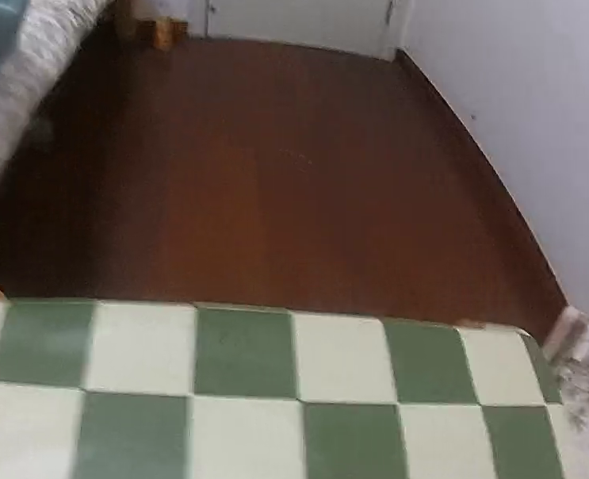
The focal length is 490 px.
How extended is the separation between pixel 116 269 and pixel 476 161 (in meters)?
1.23

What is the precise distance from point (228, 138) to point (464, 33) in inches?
39.46

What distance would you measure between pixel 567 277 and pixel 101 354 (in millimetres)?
1161

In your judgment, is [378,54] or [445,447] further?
[378,54]

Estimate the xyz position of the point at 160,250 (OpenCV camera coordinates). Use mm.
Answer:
(-296, 20, 1057)

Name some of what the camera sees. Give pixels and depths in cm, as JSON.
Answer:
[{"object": "green-and-white checkered table", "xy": [131, 428], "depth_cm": 28.9}]

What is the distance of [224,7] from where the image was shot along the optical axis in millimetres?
2024

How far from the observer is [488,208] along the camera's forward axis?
4.909 ft

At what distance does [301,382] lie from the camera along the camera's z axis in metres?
0.34

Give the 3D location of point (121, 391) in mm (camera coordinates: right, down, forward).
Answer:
(-119, 103, 308)

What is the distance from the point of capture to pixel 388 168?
4.977ft

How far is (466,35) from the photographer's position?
1.65m

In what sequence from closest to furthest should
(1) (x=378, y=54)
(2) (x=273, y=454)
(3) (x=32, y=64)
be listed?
1. (2) (x=273, y=454)
2. (3) (x=32, y=64)
3. (1) (x=378, y=54)

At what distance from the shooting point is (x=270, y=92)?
176.0 centimetres

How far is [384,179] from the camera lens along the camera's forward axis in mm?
1461

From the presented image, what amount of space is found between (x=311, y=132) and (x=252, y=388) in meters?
1.33

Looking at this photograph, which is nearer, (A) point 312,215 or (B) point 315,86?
(A) point 312,215

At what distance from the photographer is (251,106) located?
5.397 feet
